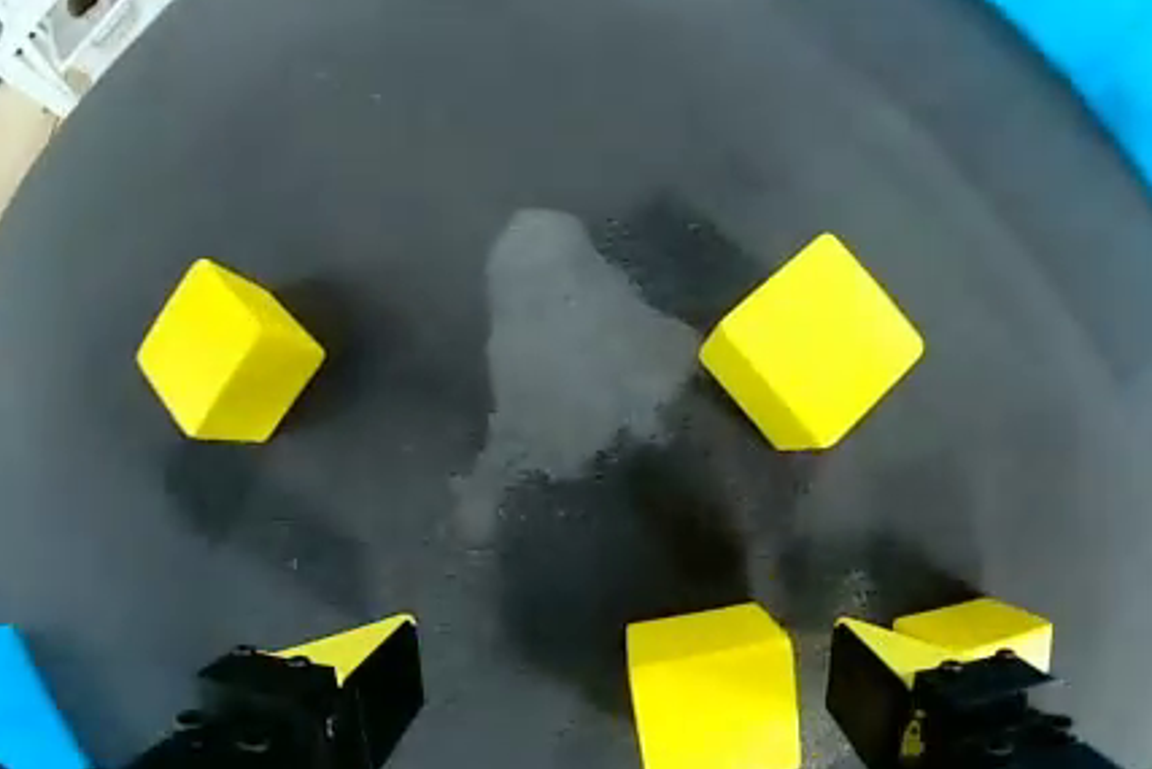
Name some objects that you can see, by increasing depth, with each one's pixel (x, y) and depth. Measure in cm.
- yellow cube: [818, 344], 9.6 cm
- yellow cube: [222, 354], 9.8 cm
- yellow cube: [975, 630], 10.3 cm

